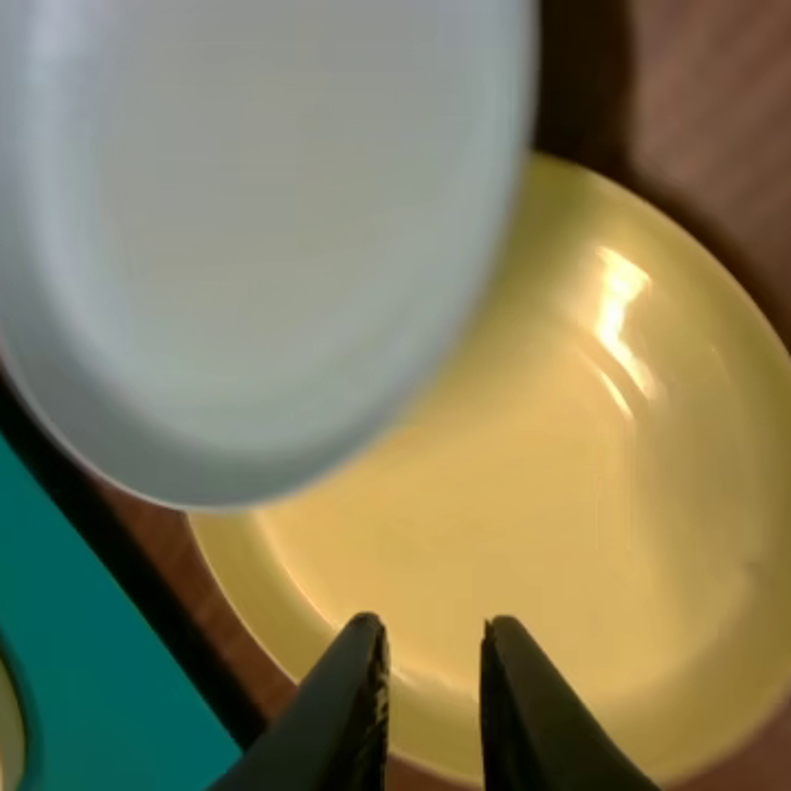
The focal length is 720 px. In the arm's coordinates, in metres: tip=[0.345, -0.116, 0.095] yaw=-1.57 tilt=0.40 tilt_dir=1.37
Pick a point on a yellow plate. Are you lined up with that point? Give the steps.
Yellow plate: pixel (614, 506)
Going straight down, the gripper lands at: (584, 407)
Error right in the picture ≈ 0.010 m
Error up in the picture ≈ -0.026 m
Picture right, in the arm's axes = (cos(yaw), sin(yaw)) = (cos(-1.57), sin(-1.57)) = (0.001, -1.000)
Picture up, in the arm's axes = (-sin(yaw), cos(yaw)) = (1.000, 0.001)
Move = error right × picture right + error up × picture up = 0.010 × (0.001, -1.000) + (-0.026) × (1.000, 0.001) = (-0.026, -0.010) m
Goal = tip + move = (0.345, -0.116) + (-0.026, -0.010) = (0.319, -0.126) m
Length of the move = √((-0.026)² + (-0.010)²) = 0.028 m
Lined up (within 0.02 m)? 0.028 ≥ 0.02, so no
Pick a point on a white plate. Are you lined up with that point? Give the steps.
White plate: pixel (242, 220)
Going straight down, the gripper lands at: (584, 407)
Error right in the picture ≈ -0.101 m
Error up in the picture ≈ 0.042 m
Picture right, in the arm's axes = (cos(yaw), sin(yaw)) = (cos(-1.57), sin(-1.57)) = (0.001, -1.000)
Picture up, in the arm's axes = (-sin(yaw), cos(yaw)) = (1.000, 0.001)
Move = error right × picture right + error up × picture up = -0.101 × (0.001, -1.000) + 0.042 × (1.000, 0.001) = (0.042, 0.101) m
Goal = tip + move = (0.345, -0.116) + (0.042, 0.101) = (0.387, -0.015) m
Length of the move = √(0.042² + 0.101²) = 0.109 m
Lined up (within 0.02 m)? 0.109 ≥ 0.02, so no
